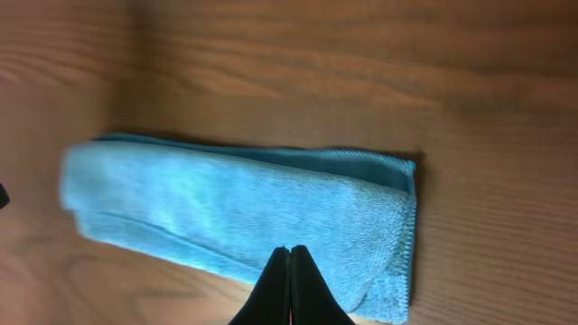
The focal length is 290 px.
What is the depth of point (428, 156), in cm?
18.4
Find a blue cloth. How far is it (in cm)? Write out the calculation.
Location: (200, 206)
Opposite edges: (227, 276), (257, 148)
Size in the image = √((257 - 227)² + (276 - 148)²) = 131 px
Physical size ≈ 10.8 cm
Distance = focal length · physical size / size in the image = 290 · 10.8 / 131 = 23.9 cm
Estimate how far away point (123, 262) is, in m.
0.305
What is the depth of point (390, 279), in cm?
18.4
